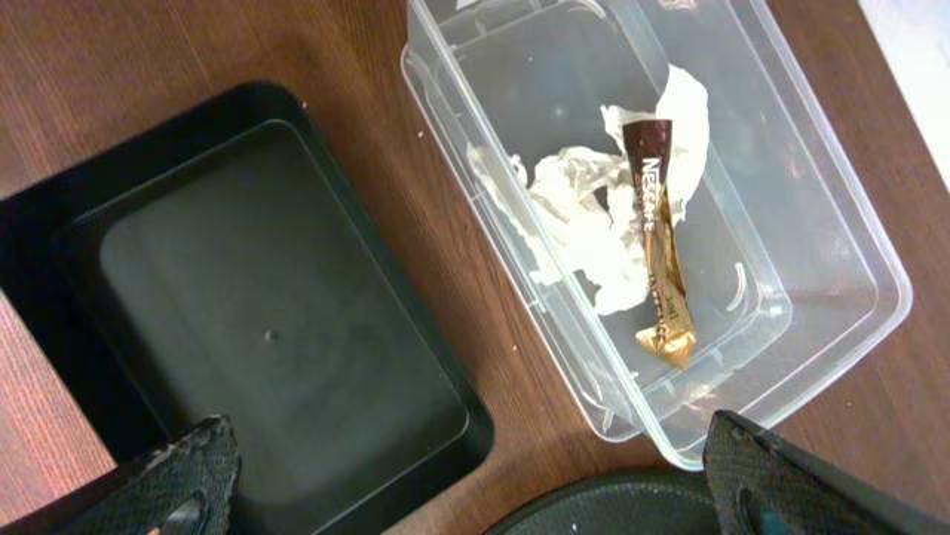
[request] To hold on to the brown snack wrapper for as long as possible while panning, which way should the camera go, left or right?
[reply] right
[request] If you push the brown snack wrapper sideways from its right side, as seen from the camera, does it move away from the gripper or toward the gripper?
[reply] toward the gripper
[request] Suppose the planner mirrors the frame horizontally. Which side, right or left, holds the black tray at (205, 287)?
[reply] right
